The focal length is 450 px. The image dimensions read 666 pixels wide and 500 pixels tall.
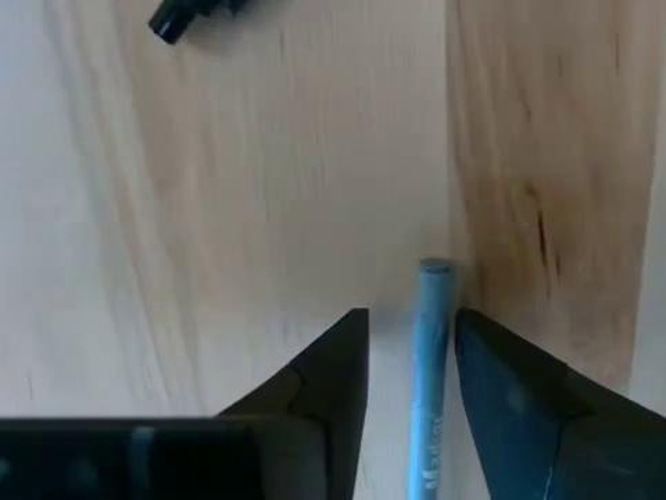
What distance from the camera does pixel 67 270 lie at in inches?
4.83

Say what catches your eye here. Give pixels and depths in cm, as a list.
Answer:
- pale blue-grey stick [430, 353]: 10.2 cm

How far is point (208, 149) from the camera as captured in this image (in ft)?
0.349

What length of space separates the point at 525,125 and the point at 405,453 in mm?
87

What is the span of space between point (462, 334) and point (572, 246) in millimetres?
32

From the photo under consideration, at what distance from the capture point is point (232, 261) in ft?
0.370

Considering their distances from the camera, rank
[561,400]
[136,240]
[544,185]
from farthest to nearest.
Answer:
[136,240], [544,185], [561,400]

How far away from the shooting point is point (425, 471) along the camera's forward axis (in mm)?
112

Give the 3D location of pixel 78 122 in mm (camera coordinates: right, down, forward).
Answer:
(-59, -30, 111)

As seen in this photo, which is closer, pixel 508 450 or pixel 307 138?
pixel 508 450

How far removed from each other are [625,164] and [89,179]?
123 mm

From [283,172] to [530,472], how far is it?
7.7 cm

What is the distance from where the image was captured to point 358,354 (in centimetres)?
8.3

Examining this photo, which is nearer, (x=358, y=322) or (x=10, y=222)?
(x=358, y=322)

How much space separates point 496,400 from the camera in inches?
3.04

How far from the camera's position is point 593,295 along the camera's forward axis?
0.319ft

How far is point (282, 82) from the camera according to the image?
99 mm

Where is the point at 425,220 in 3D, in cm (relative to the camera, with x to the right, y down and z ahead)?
(2.1, -0.7, 10.1)
